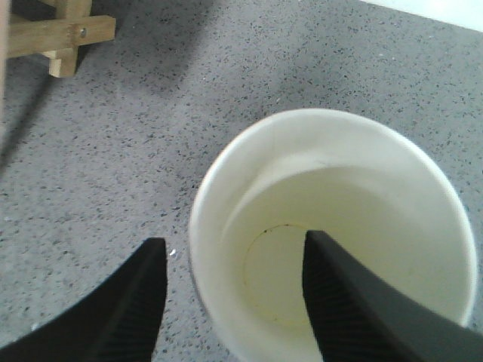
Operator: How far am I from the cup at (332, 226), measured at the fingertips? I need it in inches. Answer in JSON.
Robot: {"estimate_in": 3.6}
